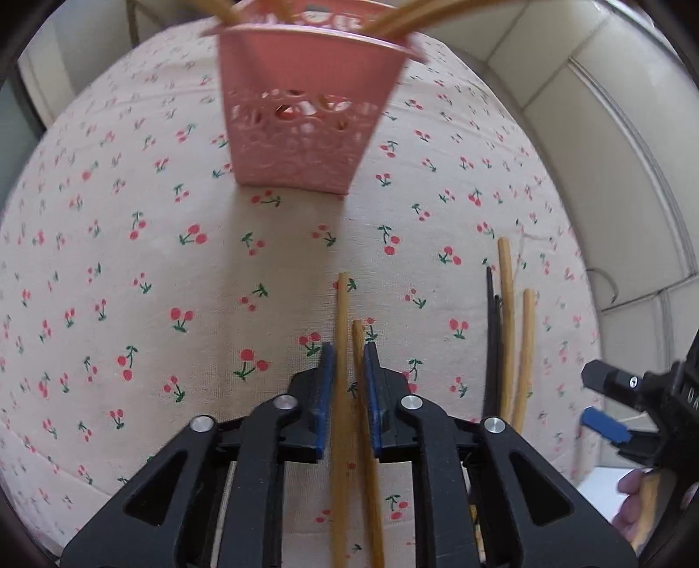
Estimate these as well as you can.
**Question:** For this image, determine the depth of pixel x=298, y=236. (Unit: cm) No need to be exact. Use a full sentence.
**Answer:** Pixel x=298, y=236 sits 14 centimeters from the camera.

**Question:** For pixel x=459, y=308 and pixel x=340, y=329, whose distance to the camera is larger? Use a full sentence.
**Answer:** Depth comparison of pixel x=459, y=308 and pixel x=340, y=329: the farther is pixel x=459, y=308.

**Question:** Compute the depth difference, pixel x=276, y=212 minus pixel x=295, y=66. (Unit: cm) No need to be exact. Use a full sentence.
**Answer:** Relative to the camera, pixel x=276, y=212 is deeper than pixel x=295, y=66 by 7 centimeters.

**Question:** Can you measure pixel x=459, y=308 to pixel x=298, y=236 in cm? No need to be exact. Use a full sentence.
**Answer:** Measured point to point, pixel x=459, y=308 and pixel x=298, y=236 are 10 centimeters apart.

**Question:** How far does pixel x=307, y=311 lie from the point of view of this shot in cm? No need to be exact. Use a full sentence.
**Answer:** Pixel x=307, y=311 sits 13 centimeters from the camera.

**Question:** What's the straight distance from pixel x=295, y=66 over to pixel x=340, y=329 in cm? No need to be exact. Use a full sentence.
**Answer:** From pixel x=295, y=66 to pixel x=340, y=329 it is 12 centimeters.

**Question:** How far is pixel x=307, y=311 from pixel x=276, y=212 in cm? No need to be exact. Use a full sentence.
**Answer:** Measured point to point, pixel x=307, y=311 and pixel x=276, y=212 are 6 centimeters apart.

